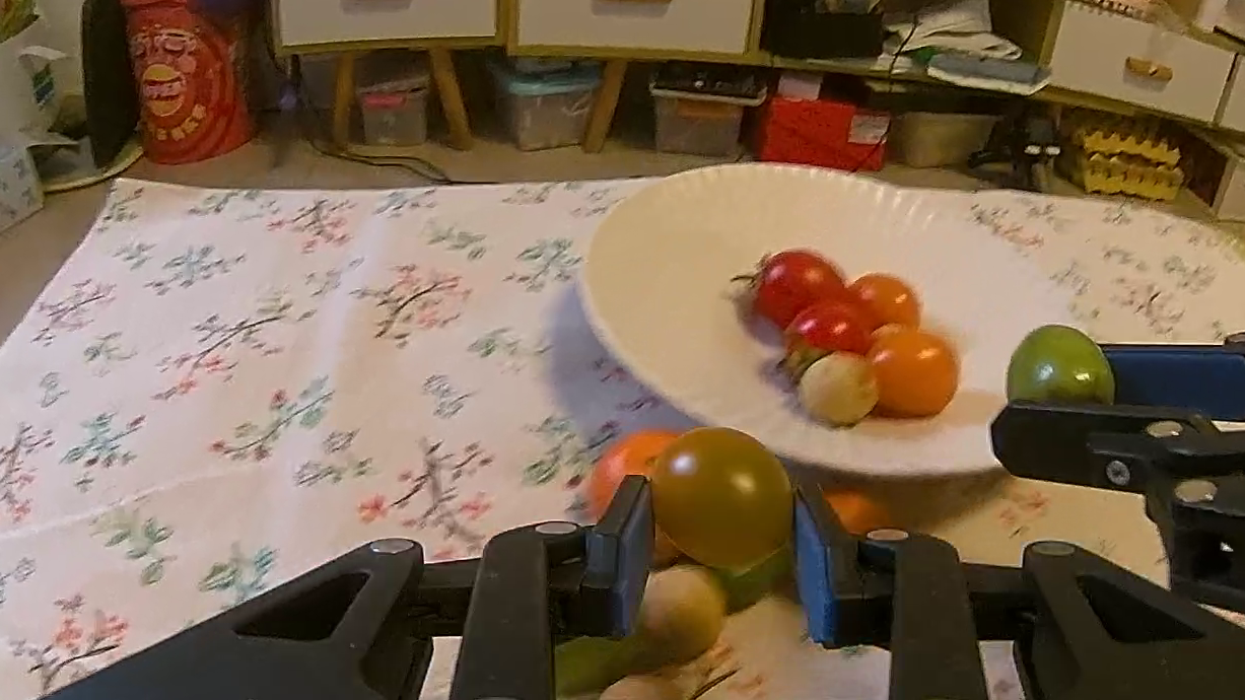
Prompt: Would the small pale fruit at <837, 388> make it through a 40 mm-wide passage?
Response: Yep

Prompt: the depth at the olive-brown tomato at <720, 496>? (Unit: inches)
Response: About 5.7 in

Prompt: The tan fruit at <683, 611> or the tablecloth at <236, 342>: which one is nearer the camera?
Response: The tan fruit

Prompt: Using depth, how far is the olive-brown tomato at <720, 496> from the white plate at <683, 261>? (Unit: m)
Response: About 0.200 m

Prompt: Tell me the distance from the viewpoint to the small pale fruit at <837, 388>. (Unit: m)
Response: About 0.261 m

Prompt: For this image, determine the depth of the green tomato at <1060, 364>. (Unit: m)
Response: About 0.163 m

